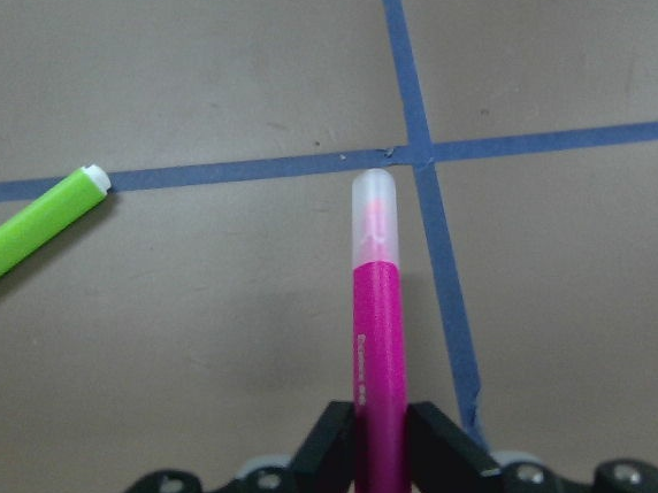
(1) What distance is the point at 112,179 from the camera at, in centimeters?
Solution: Approx. 23.6 centimeters.
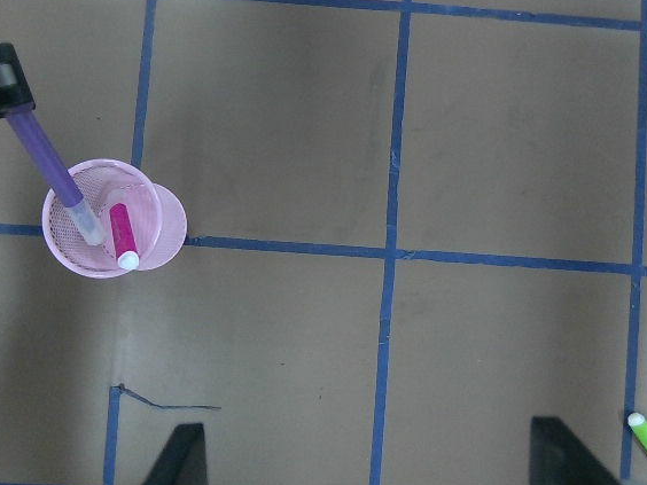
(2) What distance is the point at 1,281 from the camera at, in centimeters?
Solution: Approx. 49.6 centimeters.
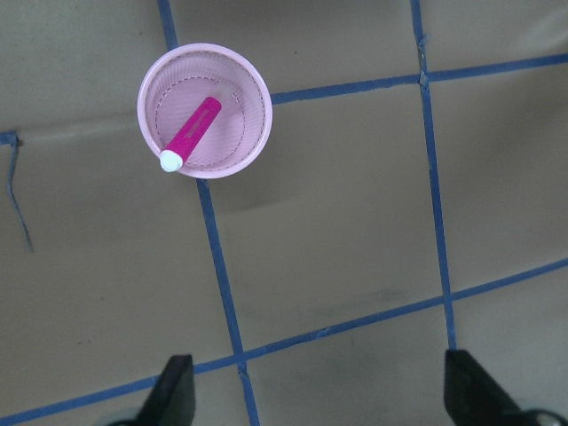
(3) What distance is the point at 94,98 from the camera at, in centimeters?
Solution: Approx. 34.9 centimeters.
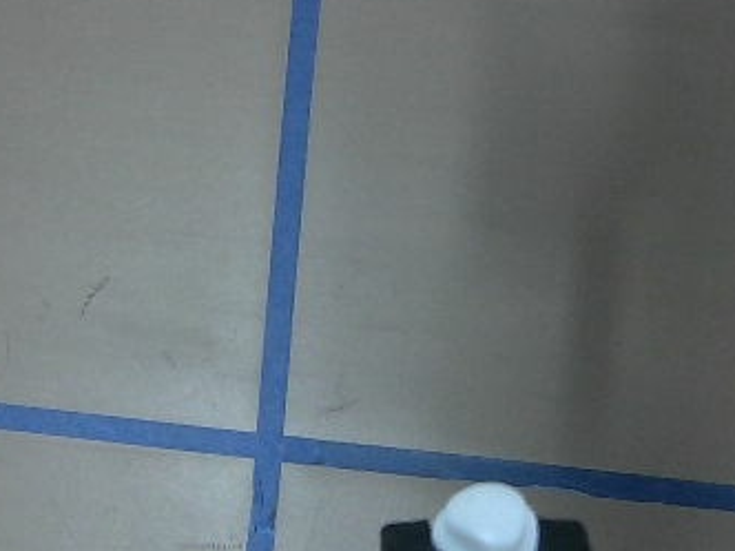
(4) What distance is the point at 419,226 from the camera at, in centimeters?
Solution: Approx. 37.7 centimeters.
